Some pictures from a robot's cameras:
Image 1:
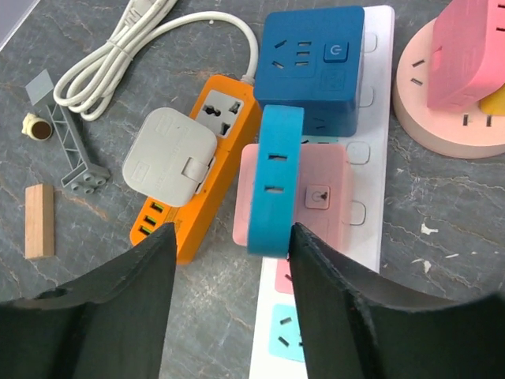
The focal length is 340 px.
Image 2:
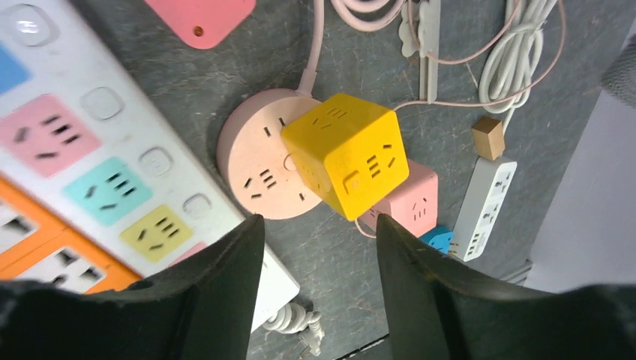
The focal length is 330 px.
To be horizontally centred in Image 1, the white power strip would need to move left.
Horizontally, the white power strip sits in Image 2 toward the right.
